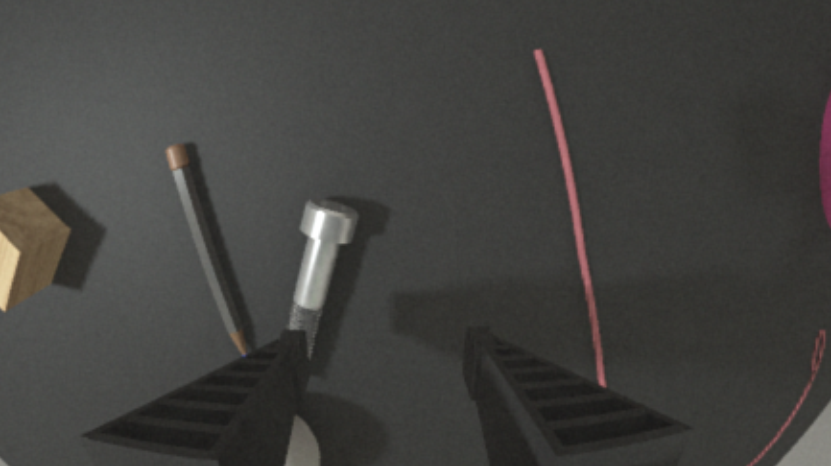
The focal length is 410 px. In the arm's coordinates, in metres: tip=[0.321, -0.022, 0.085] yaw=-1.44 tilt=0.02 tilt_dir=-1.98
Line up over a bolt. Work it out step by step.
Bolt: at (319, 261)
Spot straight below the gripper: (383, 301)
Error right in the picture: about -0.022 m
Error up in the picture: about 0.022 m
Picture right, in the arm's axes = (cos(yaw), sin(yaw)) = (cos(-1.44), sin(-1.44)) = (0.130, -0.991)
Picture up, in the arm's axes = (-sin(yaw), cos(yaw)) = (0.991, 0.130)
Move = error right * picture right + error up * picture up = -0.022 * (0.130, -0.991) + 0.022 * (0.991, 0.130) = (0.019, 0.025) m
Target = tip + move = (0.321, -0.022) + (0.019, 0.025) = (0.340, 0.003) m
Distance to move = sqrt(0.019^2 + 0.025^2) = 0.031 m
Lined up to begin with (within 0.02 m)? 0.031 >= 0.02, so no
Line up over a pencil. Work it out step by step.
Pencil: at (204, 244)
Spot straight below the gripper: (383, 301)
Error right in the picture: about -0.067 m
Error up in the picture: about 0.028 m
Picture right, in the arm's axes = (cos(yaw), sin(yaw)) = (cos(-1.44), sin(-1.44)) = (0.130, -0.991)
Picture up, in the arm's axes = (-sin(yaw), cos(yaw)) = (0.991, 0.130)
Move = error right * picture right + error up * picture up = -0.067 * (0.130, -0.991) + 0.028 * (0.991, 0.130) = (0.019, 0.070) m
Target = tip + move = (0.321, -0.022) + (0.019, 0.070) = (0.340, 0.048) m
Distance to move = sqrt(0.019^2 + 0.070^2) = 0.073 m
Lined up to begin with (within 0.02 m)? 0.073 >= 0.02, so no
